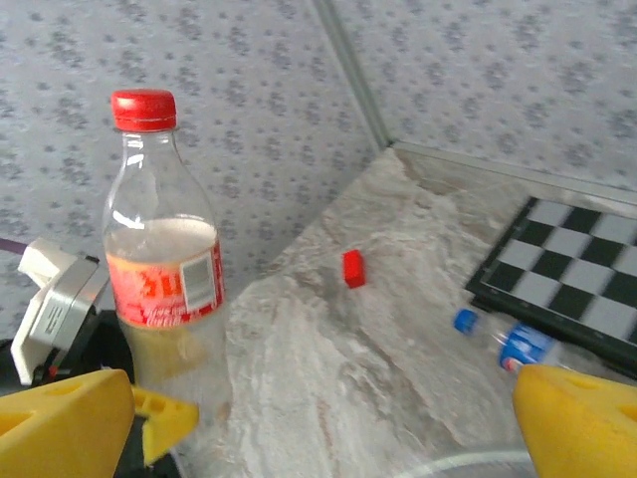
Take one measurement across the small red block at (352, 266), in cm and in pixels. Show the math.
Real size ≈ 6.5 cm
Opposite edges: (351, 250), (355, 286)
Size in pixels = √((355 − 351)² + (286 − 250)²) = 36 px
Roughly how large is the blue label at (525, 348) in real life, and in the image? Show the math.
Real size ≈ 5.1 cm
Opposite edges: (514, 371), (536, 330)
Size in pixels = √((536 − 514)² + (371 − 330)²) = 47 px
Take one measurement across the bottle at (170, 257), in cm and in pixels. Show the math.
Real size ≈ 6.0 cm
Opposite edges: (109, 265), (219, 252)
Size in pixels = √((219 − 109)² + (265 − 252)²) = 111 px
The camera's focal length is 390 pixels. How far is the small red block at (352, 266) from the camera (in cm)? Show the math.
Distance = focal length × real size / size in pixels = 390 × 6.5 / 36 = 70.4 cm
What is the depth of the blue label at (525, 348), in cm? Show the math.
Distance = focal length × real size / size in pixels = 390 × 5.1 / 47 = 42.3 cm
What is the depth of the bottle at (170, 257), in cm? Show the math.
Distance = focal length × real size / size in pixels = 390 × 6.0 / 111 = 21.1 cm
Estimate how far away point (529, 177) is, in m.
0.655
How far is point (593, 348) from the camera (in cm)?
41.0
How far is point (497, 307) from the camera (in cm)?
49.6
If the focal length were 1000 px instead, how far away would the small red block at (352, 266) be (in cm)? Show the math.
Distance = focal length × real size / size in pixels = 1000 × 6.5 / 36 = 180.6 cm
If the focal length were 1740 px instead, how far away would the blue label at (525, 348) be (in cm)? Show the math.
Distance = focal length × real size / size in pixels = 1740 × 5.1 / 47 = 188.8 cm
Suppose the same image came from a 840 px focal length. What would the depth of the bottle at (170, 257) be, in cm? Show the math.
Distance = focal length × real size / size in pixels = 840 × 6.0 / 111 = 45.4 cm
